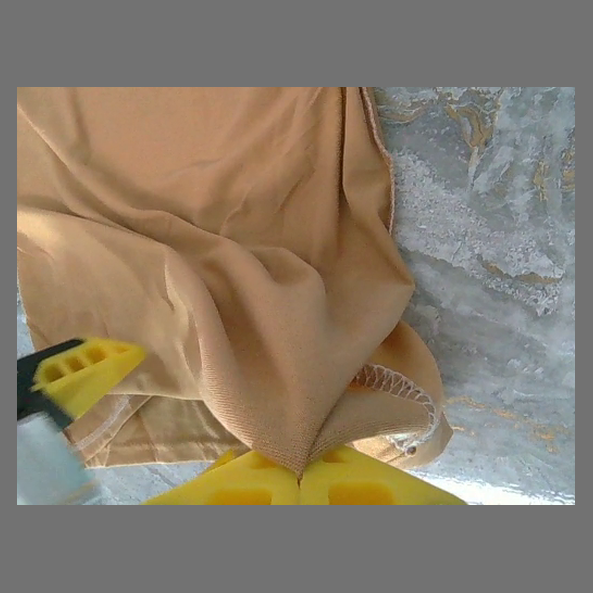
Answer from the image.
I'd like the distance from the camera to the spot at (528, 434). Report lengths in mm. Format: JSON {"estimate_mm": 216}
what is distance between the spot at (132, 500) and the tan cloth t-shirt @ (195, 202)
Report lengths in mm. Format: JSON {"estimate_mm": 243}
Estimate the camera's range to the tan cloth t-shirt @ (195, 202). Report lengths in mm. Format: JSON {"estimate_mm": 297}
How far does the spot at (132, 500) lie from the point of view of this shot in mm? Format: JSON {"estimate_mm": 340}
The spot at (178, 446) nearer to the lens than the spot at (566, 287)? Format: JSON {"estimate": false}
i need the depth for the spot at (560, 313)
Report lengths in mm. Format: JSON {"estimate_mm": 207}
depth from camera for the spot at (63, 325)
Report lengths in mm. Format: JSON {"estimate_mm": 366}
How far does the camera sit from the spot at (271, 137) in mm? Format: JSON {"estimate_mm": 271}
